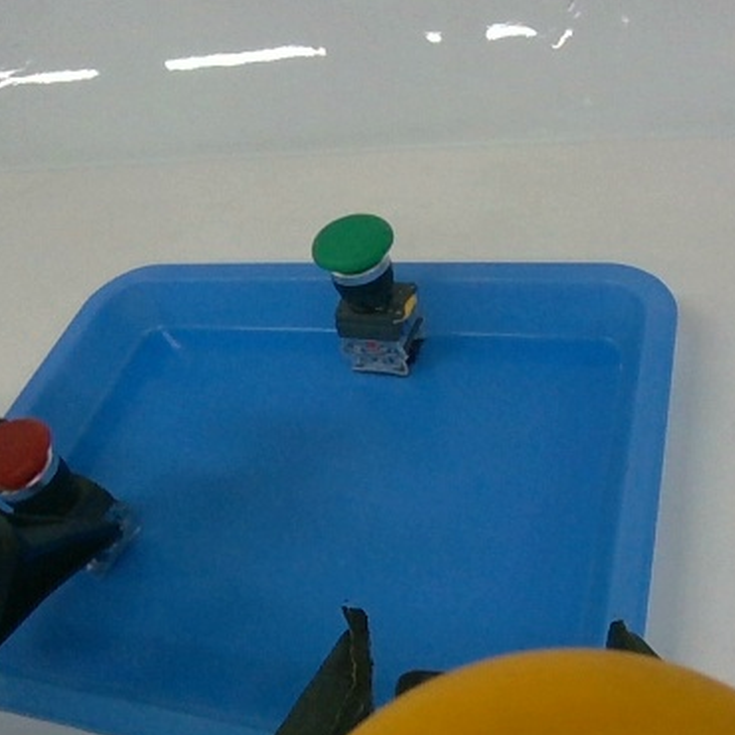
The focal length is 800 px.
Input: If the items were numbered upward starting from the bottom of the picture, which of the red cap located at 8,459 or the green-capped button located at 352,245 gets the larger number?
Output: the green-capped button
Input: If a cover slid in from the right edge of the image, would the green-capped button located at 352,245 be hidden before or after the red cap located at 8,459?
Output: before
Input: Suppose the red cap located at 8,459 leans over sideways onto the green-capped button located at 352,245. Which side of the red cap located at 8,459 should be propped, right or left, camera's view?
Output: right
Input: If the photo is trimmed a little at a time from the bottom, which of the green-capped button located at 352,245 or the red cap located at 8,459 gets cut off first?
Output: the red cap
